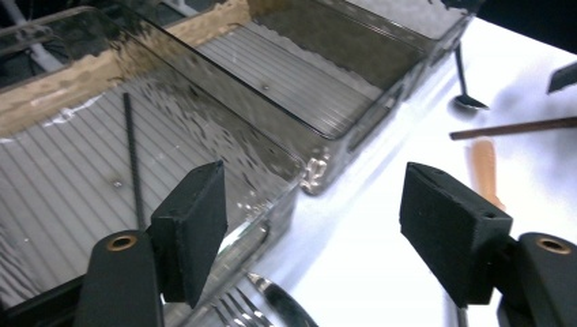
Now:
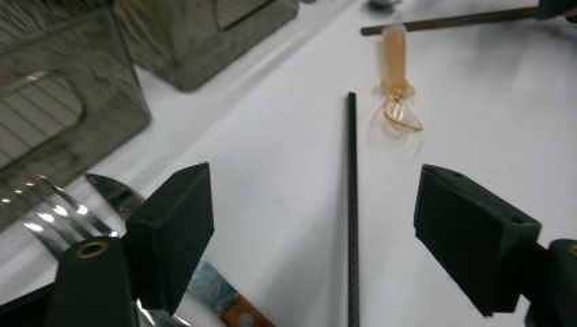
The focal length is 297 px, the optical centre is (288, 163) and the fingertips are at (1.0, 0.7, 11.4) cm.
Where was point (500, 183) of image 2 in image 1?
out of view
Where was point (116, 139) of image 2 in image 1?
[269, 245]
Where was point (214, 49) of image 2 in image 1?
[339, 164]
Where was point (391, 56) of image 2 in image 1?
[481, 168]
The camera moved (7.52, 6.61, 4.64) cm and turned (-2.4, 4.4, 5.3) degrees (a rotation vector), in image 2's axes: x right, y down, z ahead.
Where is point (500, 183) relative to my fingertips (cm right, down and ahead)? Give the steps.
Same point in image 1: out of view, so can't triangulate
Depth ≈ 19.4 cm
Right of the camera ≈ 14.0 cm
Down from the camera ≈ 1.3 cm
From the fingertips = (right, down, depth) − fingertips = (14.0, 1.3, 19.4) − (1.0, 0.7, 11.4) = (13.0, 0.6, 8.0) cm
Is that point where the fingertips would close? no
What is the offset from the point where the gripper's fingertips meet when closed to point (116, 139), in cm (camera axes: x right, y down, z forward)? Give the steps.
Same point in image 1: (269, 245)
Lens distortion: small
Without the rotation = (269, 245) rotated by (2.4, -4.4, -5.3) degrees = (253, 235)
Disparity in x = 253 − 116 = 137 px
Pixels from centre = 253 − 288 = -35 px
Depth = (focal length × move right − pixels from centre × move ahead) ÷ disparity = (297 × 7.52 − (-35) × 4.64) ÷ 137 = (2233.44 − (-162.4)) ÷ 137 = 2395.84 ÷ 137 = 17.5 cm
Right of the camera = (x − centre x) × depth ÷ focal length = (116 − 288) × 17.5 ÷ 297 = -10.1 cm
Down from the camera = (y − centre y) × depth ÷ focal length = (139 − 163) × 17.5 ÷ 297 = -1.4 cm
From the fingertips = (right, down, depth) − fingertips = (-10.1, -1.4, 17.5) − (1.0, 0.7, 11.4) = (-11.1, -2.1, 6.1) cm
Is that point where the fingertips would close? no
